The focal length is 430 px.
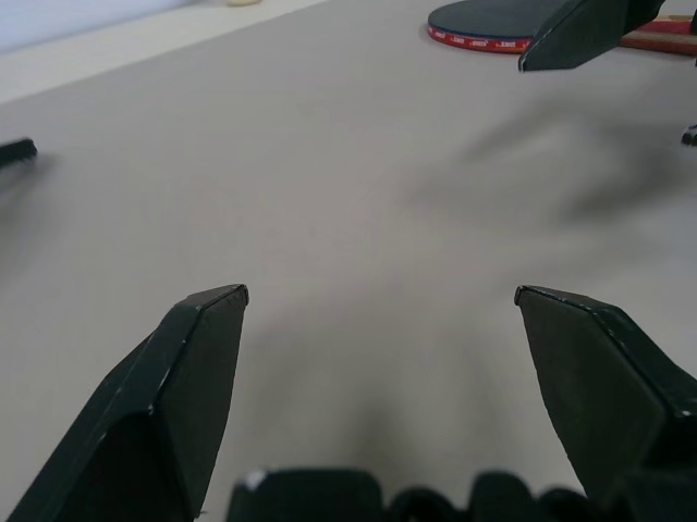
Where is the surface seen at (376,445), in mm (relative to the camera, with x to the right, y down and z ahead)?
(9, 57, 133)

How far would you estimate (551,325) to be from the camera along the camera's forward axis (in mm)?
88

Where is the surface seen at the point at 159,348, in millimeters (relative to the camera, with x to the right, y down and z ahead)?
(-29, 14, 67)

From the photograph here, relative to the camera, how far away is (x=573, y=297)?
0.086 m

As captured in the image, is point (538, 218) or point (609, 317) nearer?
point (609, 317)

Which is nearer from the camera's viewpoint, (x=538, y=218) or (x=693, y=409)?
(x=693, y=409)

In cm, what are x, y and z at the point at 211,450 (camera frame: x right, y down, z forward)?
(-2.4, 3.4, 7.6)

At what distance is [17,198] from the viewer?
27.5 centimetres

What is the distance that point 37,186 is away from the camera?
284 millimetres

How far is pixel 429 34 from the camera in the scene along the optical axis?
1.398 feet

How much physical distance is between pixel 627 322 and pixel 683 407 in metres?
0.017

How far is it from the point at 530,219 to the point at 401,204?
2.57 inches

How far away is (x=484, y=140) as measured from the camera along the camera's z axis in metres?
0.265

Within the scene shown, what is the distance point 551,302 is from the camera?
89 mm

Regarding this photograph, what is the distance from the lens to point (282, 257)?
0.211 m

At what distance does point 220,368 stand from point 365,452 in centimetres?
6.9

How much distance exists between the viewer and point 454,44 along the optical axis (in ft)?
1.291

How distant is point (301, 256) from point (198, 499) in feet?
0.483

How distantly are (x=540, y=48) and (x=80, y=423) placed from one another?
18.8 cm
